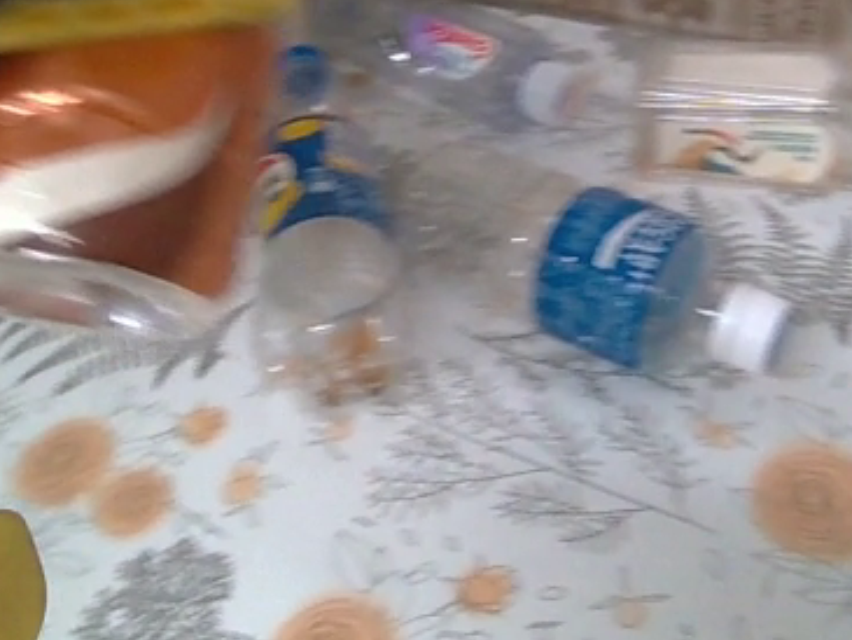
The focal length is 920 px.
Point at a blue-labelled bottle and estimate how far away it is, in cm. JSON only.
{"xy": [624, 279], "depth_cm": 32.8}
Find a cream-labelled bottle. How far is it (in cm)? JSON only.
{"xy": [757, 120], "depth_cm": 41.1}
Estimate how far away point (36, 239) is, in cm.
16.1
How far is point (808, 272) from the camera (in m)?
0.397
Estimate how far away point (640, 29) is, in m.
0.598
